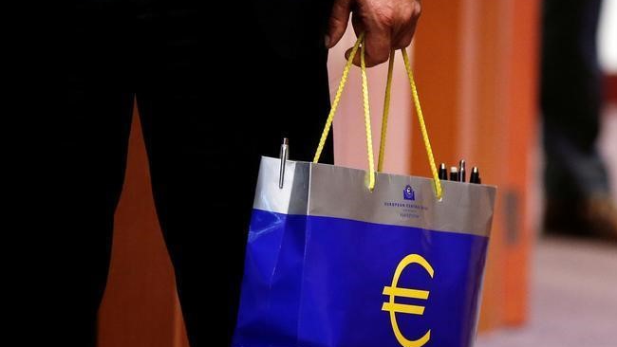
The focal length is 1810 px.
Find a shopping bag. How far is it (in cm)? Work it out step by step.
Location: (364, 271)
Edges: (248, 246), (478, 297)
Size in the image = √((478 - 248)² + (297 - 246)²) = 236 px
Physical size ≈ 22.3 cm
Depth = focal length × physical size / size in the image = 1810 × 22.3 / 236 = 171.0 cm
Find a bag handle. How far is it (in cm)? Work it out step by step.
Location: (385, 115)
Edges: (351, 48), (439, 198)
Size in the image = √((439 - 351)² + (198 - 48)²) = 174 px
Physical size ≈ 16.7 cm
Depth = focal length × physical size / size in the image = 1810 × 16.7 / 174 = 173.7 cm
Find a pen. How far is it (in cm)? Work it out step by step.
Location: (283, 159)
Edges: (280, 188), (285, 138)
Size in the image = √((285 - 280)² + (188 - 138)²) = 50 px
Physical size ≈ 4.6 cm
Depth = focal length × physical size / size in the image = 1810 × 4.6 / 50 = 166.5 cm
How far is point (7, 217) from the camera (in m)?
1.687
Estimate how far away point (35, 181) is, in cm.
168.3
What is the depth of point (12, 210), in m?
1.685
